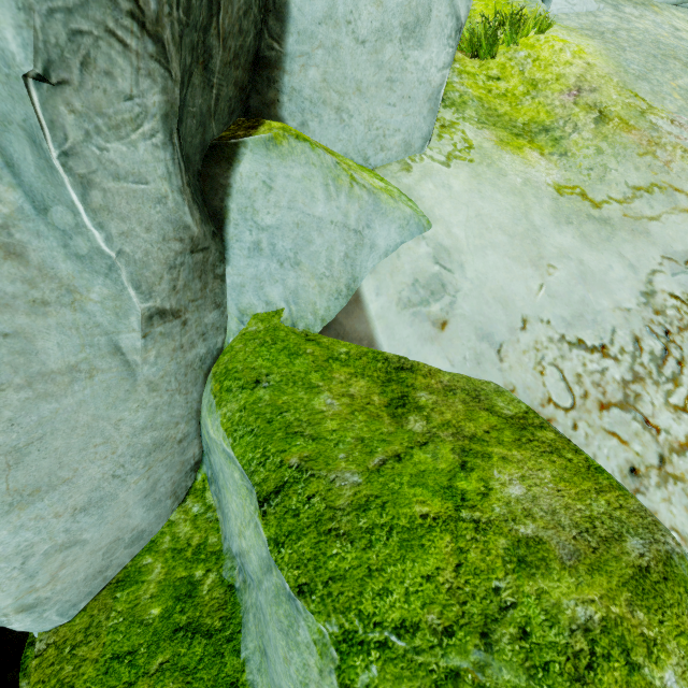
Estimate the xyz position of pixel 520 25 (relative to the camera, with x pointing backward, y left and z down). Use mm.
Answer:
(-2938, -1510, -2722)

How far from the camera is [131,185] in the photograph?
1164 millimetres

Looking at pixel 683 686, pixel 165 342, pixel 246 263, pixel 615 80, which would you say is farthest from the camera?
pixel 615 80

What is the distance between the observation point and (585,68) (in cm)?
288

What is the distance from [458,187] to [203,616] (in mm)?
2732

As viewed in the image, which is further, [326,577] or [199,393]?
[199,393]

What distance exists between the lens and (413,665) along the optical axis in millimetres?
897

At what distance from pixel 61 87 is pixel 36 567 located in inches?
66.3

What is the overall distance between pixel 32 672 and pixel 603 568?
91.3 inches

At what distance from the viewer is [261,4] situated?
1579mm

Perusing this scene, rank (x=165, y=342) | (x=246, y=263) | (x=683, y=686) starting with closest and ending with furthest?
(x=683, y=686)
(x=165, y=342)
(x=246, y=263)

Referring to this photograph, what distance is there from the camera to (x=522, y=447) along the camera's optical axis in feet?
4.64

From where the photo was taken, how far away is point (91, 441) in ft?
4.53

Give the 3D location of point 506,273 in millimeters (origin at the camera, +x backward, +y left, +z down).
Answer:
(-2051, -971, -420)

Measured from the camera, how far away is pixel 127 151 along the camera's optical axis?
1.12 m

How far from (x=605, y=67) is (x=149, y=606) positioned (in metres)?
4.97

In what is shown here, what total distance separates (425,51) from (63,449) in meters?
2.68

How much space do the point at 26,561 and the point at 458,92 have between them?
3.77 m

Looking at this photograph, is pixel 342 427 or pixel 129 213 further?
pixel 342 427

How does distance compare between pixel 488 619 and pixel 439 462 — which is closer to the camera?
pixel 488 619

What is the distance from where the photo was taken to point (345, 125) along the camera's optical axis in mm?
2018

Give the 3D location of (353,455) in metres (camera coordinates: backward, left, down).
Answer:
(-1.31, -0.03, 0.42)

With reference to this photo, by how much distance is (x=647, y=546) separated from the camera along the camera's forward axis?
109 cm
